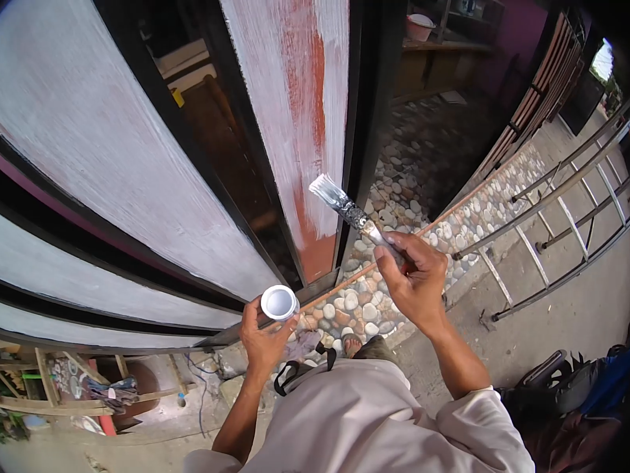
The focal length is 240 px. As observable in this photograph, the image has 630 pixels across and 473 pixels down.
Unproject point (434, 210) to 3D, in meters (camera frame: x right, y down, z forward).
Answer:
(0.783, -0.173, 1.446)

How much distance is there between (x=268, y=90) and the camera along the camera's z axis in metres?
0.168

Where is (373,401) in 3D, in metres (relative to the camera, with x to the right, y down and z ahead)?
(0.095, 0.250, 0.300)

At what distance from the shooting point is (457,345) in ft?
0.869

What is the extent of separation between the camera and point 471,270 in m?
1.383

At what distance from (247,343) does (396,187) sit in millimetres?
1445

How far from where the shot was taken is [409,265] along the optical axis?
27.4 centimetres

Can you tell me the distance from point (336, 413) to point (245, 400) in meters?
0.154

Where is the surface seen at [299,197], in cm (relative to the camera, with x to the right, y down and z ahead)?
(-2.2, -5.4, 33.4)

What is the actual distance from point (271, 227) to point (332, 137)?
0.887ft

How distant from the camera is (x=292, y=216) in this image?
0.371 metres

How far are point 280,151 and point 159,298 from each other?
1.055 feet

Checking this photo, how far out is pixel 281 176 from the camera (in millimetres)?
274

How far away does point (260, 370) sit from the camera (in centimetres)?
34.7

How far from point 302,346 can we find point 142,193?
3.991 ft

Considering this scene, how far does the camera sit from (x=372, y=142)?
32.4cm

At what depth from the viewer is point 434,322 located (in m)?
0.251
